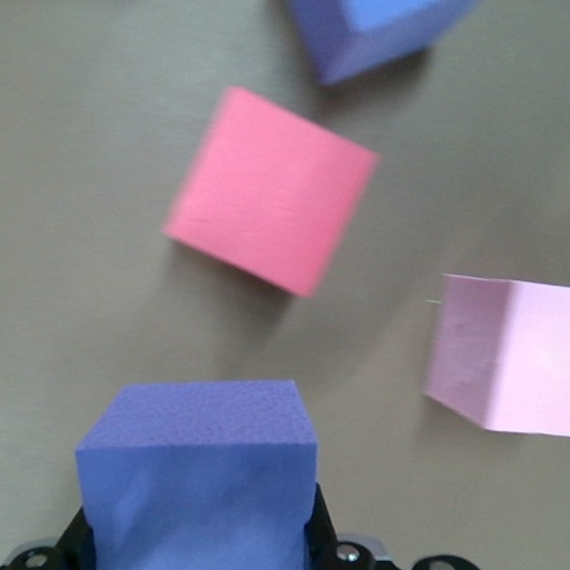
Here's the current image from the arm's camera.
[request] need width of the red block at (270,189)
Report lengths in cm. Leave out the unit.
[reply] 6.1
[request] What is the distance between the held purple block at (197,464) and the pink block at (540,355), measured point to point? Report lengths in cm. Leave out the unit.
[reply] 15.8
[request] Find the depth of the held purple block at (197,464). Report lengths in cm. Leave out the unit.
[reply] 12.6
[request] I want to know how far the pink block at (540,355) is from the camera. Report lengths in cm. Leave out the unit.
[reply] 20.8
